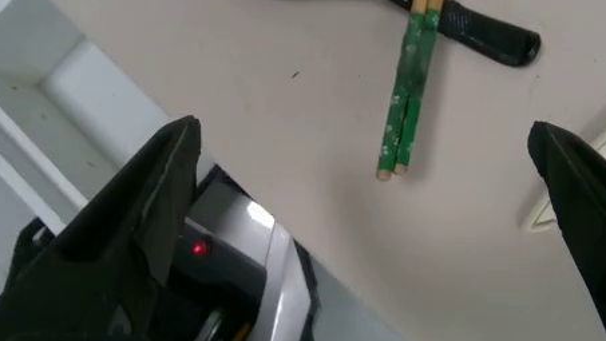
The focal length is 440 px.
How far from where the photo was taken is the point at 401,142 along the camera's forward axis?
200mm

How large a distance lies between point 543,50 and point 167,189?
21.1cm

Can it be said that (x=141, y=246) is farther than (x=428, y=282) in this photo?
No

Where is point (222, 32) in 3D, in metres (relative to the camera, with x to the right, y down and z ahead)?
(-0.044, -0.076, 0.241)

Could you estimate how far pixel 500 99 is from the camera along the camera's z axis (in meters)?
0.221

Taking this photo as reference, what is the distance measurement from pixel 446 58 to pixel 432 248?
100mm

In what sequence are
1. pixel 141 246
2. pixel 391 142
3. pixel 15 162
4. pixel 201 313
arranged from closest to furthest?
pixel 141 246
pixel 391 142
pixel 15 162
pixel 201 313

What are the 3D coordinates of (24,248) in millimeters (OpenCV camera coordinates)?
(-504, 139, 846)

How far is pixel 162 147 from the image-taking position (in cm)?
10.4

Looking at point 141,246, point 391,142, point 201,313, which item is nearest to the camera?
point 141,246

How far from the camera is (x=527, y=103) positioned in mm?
219

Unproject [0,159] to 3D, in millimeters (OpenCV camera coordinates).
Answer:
(-350, -14, 536)

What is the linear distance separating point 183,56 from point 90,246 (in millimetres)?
179

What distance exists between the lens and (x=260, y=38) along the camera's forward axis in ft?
0.781

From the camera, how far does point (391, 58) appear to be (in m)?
0.230

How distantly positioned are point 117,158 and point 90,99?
10.1cm

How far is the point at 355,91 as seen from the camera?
0.754ft

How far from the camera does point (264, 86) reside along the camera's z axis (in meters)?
0.235

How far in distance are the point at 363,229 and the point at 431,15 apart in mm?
111

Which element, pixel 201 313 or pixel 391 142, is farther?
pixel 201 313

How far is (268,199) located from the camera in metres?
0.229

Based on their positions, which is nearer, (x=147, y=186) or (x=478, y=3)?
(x=147, y=186)

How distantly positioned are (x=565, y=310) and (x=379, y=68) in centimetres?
15.2
